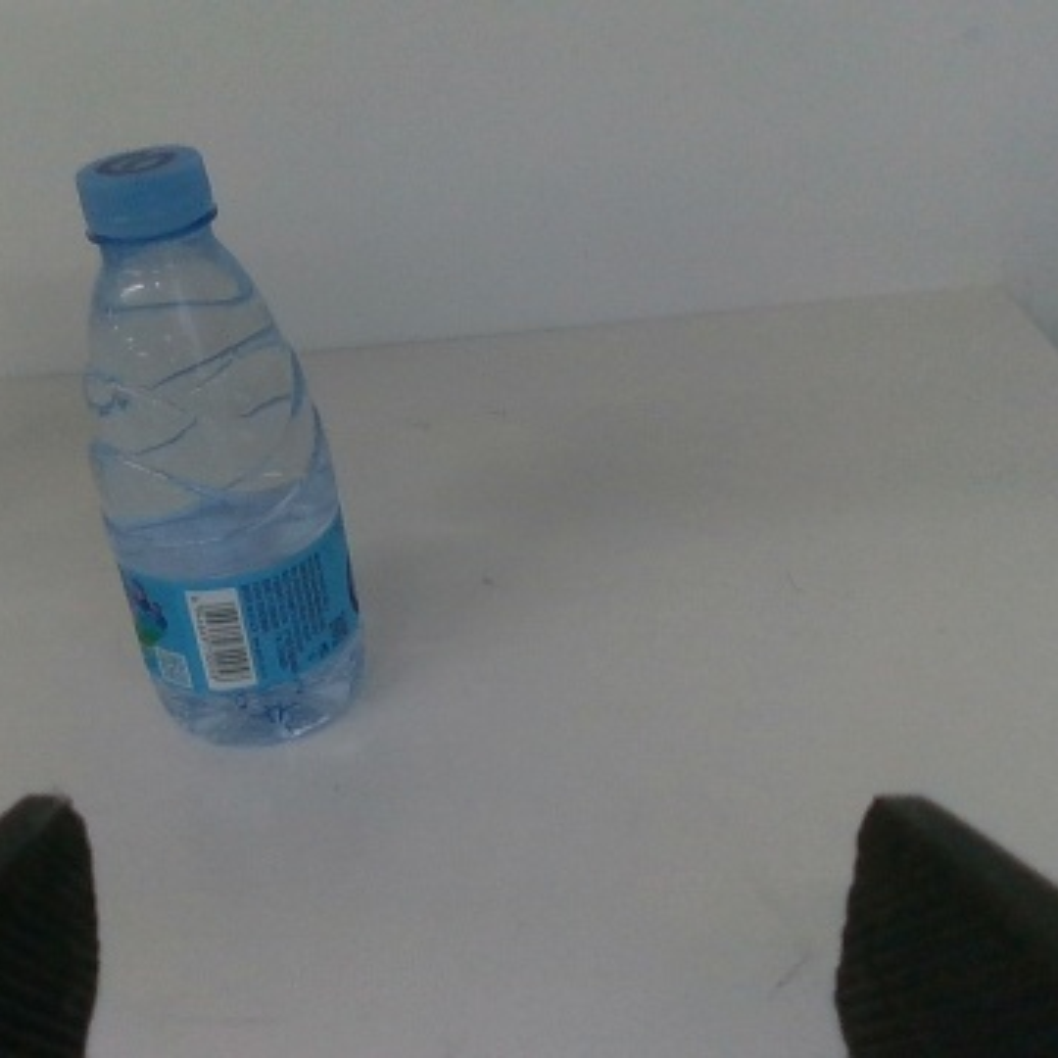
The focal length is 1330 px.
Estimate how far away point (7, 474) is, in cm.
57.5
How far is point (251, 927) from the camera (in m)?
0.331
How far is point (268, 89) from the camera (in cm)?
58.6
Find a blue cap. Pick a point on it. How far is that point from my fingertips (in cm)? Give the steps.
Where the fingertips would meet: pixel (476, 883), depth ≈ 11.9 cm
Blue cap: pixel (145, 189), depth ≈ 31.3 cm
Ahead = object depth − fingertip depth = 31.3 − 11.9 = 19.4 cm
Right of the fingertips ≈ -6.7 cm
Down from the fingertips ≈ -11.1 cm
Total distance = √(ahead² + right² + down²) = √(19.4² + (-6.7)² + (-11.1)²) = 23.3 cm
